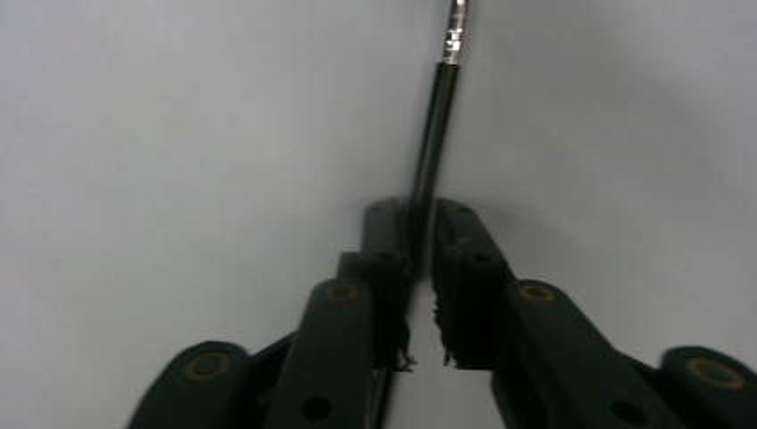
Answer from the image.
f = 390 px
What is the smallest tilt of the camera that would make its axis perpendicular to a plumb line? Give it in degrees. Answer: approximately 76°
